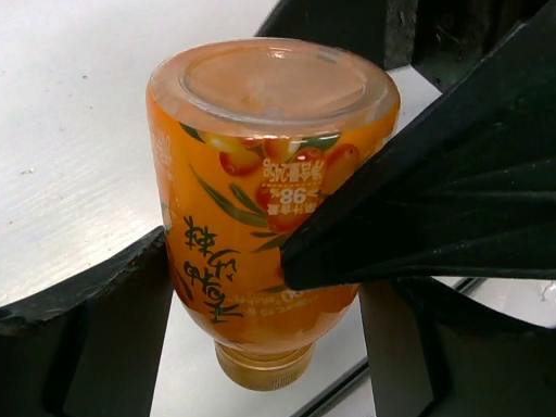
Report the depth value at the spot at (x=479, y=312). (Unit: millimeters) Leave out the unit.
80
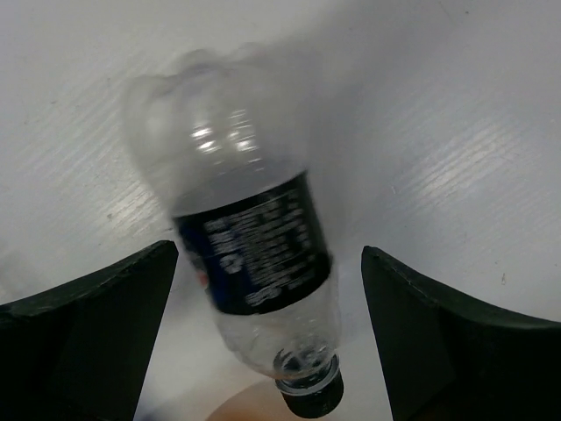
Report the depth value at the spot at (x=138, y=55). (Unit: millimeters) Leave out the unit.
147
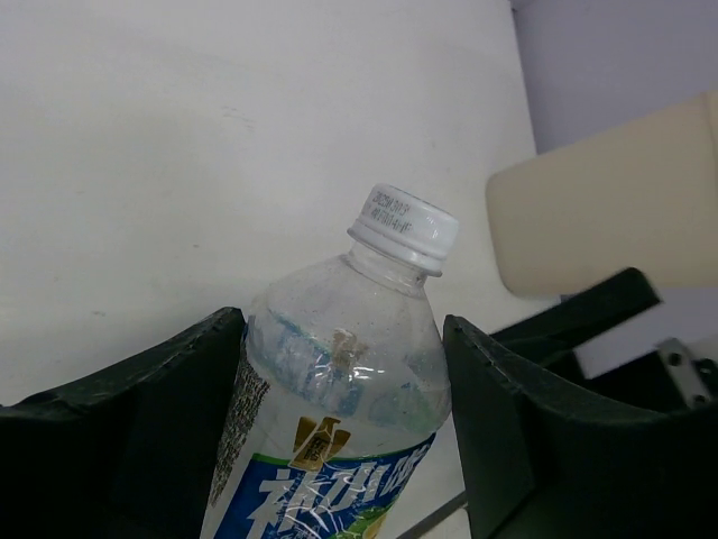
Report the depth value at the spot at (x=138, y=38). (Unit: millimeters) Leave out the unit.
305
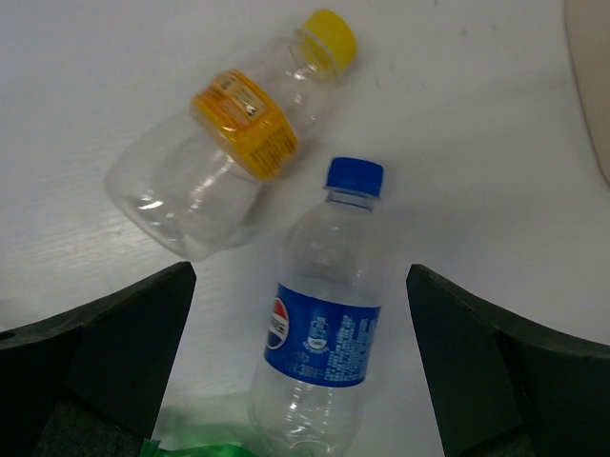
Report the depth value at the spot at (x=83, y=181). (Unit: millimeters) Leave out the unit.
220
